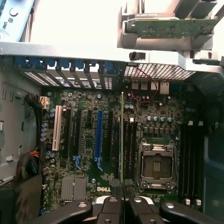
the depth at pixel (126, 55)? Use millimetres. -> 222 millimetres
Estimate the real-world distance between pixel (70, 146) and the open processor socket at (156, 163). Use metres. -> 0.172 metres
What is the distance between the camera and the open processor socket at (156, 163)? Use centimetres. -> 35.4 centimetres
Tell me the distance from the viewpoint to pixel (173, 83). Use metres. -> 0.354 metres
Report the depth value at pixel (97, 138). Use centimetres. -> 35.6 centimetres
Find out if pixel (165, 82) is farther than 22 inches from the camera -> Nope
